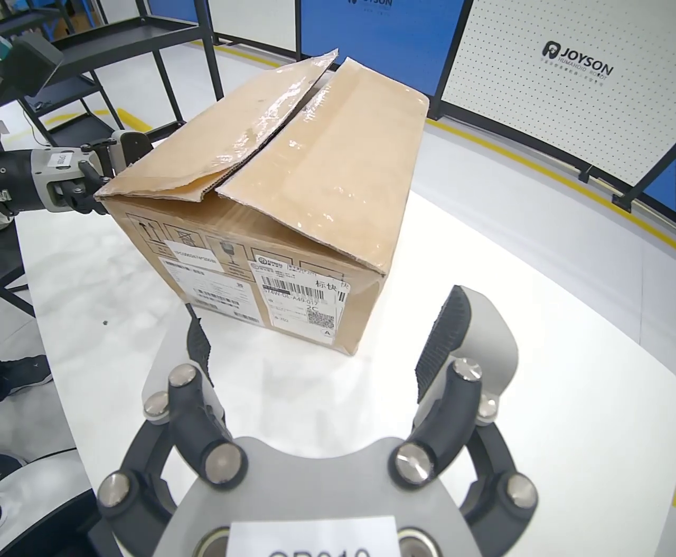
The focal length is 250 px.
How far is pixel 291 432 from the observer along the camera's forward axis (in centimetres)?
25.9

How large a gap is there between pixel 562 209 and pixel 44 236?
2.18 m

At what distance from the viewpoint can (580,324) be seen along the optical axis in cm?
33.0

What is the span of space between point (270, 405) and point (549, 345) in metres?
0.35

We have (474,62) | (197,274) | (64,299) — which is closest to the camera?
(197,274)

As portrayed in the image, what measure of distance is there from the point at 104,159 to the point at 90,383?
254 mm

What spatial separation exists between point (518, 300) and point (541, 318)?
0.115 ft

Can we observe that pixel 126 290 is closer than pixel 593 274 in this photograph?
Yes

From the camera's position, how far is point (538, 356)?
0.31 m

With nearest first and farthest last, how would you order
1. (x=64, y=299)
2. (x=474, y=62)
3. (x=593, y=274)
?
(x=64, y=299)
(x=593, y=274)
(x=474, y=62)

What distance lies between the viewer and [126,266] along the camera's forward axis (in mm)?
357

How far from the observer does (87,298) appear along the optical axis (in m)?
0.33

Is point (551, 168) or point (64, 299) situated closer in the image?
point (64, 299)

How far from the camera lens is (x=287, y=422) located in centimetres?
26.4

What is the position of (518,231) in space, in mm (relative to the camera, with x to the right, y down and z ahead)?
(1031, -292, 1302)

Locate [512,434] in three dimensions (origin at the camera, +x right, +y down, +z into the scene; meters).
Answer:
(0.198, 0.156, 0.262)

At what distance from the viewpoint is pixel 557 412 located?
0.27 metres

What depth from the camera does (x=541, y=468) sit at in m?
0.24

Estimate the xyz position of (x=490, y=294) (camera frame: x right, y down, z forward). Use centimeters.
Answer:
(23.1, 1.2, 34.9)

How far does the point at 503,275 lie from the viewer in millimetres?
367

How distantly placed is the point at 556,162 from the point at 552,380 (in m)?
2.25

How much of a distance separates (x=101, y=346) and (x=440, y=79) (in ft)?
8.20

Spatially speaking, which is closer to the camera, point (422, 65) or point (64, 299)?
point (64, 299)
